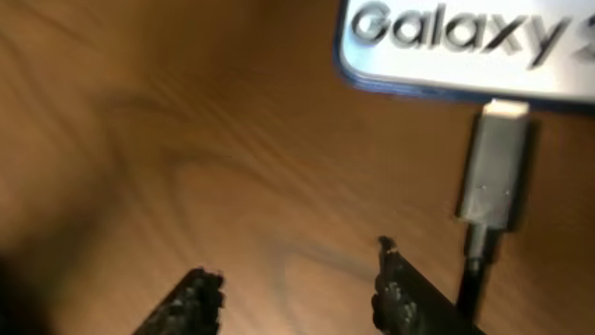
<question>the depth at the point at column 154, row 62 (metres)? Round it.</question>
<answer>Roughly 0.39 metres.</answer>
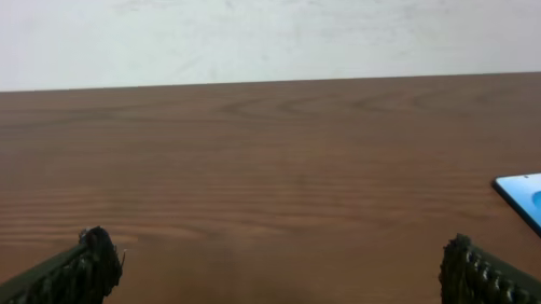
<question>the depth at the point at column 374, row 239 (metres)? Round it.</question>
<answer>Roughly 0.31 metres.</answer>
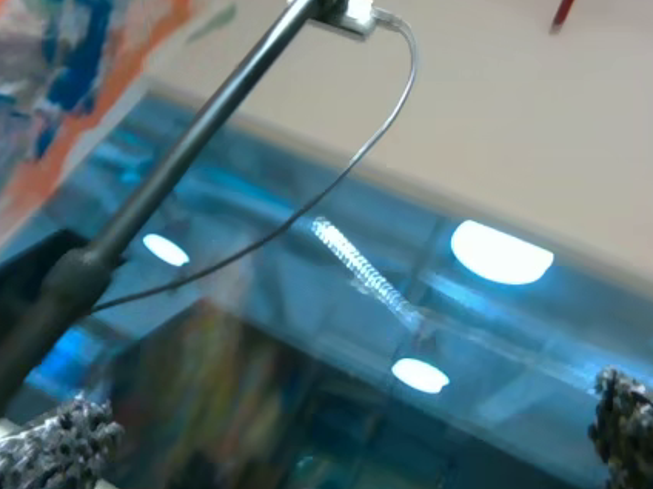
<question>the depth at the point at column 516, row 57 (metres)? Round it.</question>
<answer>Roughly 1.56 metres.</answer>
